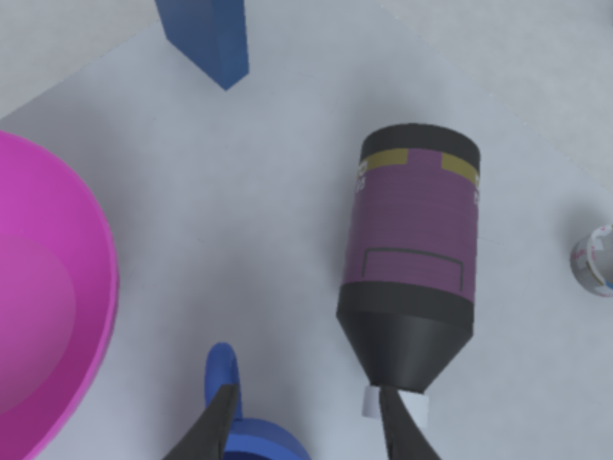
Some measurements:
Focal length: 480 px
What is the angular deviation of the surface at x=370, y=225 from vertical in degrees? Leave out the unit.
39
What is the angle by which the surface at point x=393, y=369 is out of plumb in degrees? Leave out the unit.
48
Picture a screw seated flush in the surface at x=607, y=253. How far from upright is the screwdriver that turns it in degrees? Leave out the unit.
0
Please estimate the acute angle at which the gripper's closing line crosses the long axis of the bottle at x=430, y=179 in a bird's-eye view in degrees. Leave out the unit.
82
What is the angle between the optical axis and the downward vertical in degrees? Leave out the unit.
18
